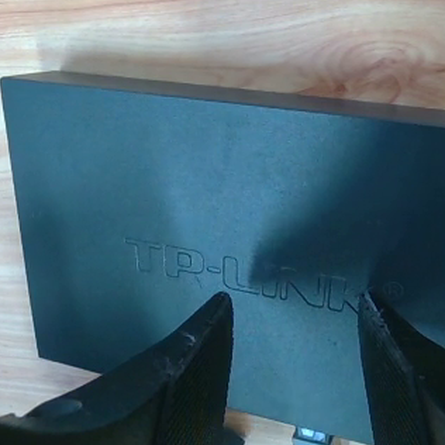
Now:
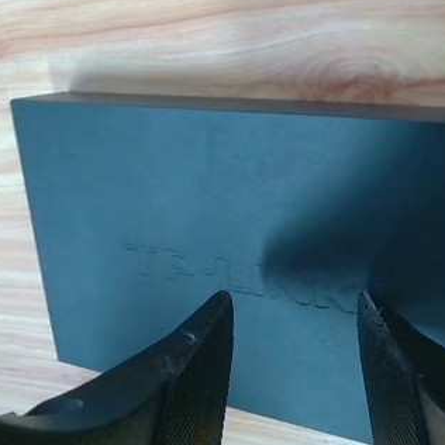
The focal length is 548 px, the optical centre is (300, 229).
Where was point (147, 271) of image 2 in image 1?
[153, 263]
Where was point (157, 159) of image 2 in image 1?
[169, 145]
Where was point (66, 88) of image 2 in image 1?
[57, 67]
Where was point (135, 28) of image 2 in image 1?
[139, 5]
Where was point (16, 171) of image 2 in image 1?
out of view
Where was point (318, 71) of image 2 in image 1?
[340, 54]
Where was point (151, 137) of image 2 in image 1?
[164, 121]
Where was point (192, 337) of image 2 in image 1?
on the gripper
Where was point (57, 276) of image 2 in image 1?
[49, 270]
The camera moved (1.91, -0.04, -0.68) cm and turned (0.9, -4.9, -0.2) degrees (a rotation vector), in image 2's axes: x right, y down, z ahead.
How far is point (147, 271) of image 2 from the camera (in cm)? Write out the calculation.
Match in image 1: (153, 263)
Lens distortion: small
Without the rotation = (153, 263) rotated by (-0.9, 4.9, 0.2) degrees = (202, 271)
Parallax in x = 202 - 147 = 55 px
Pixels from centre = 202 - 300 = -98 px
Depth = (focal length * move right - pixels from centre * move ahead) / parallax = (548 * 1.91 - (-98) * (-0.68)) / 55 = (1046.68 - 66.64) / 55 = 980.04 / 55 = 17.8 cm
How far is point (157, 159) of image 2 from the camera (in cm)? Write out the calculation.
Match in image 1: (169, 145)
Lens distortion: small
Without the rotation = (169, 145) rotated by (-0.9, 4.9, 0.2) degrees = (218, 155)
Parallax in x = 218 - 157 = 61 px
Pixels from centre = 218 - 300 = -82 px
Depth = (focal length * move right - pixels from centre * move ahead) / parallax = (548 * 1.91 - (-82) * (-0.68)) / 61 = (1046.68 - 55.76) / 61 = 990.92 / 61 = 16.2 cm
